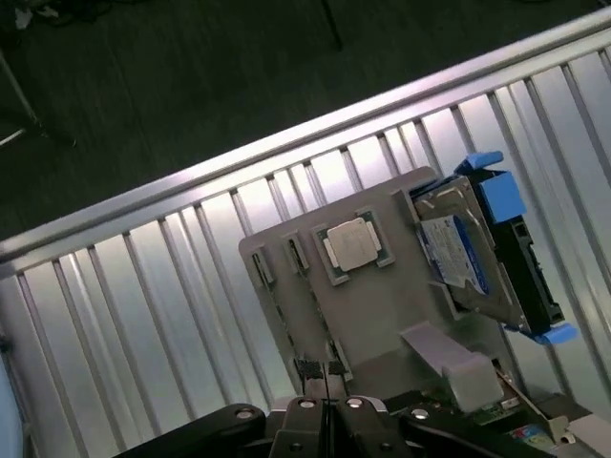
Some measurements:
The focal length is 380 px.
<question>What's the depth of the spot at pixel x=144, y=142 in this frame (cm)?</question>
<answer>125.1</answer>
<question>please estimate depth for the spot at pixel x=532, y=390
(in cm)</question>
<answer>36.8</answer>
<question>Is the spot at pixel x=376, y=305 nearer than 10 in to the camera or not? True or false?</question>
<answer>false</answer>
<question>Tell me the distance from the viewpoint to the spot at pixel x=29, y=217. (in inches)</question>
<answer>49.0</answer>
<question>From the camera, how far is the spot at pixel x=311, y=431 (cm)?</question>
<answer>9.0</answer>
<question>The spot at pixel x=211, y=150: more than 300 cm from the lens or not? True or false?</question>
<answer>false</answer>
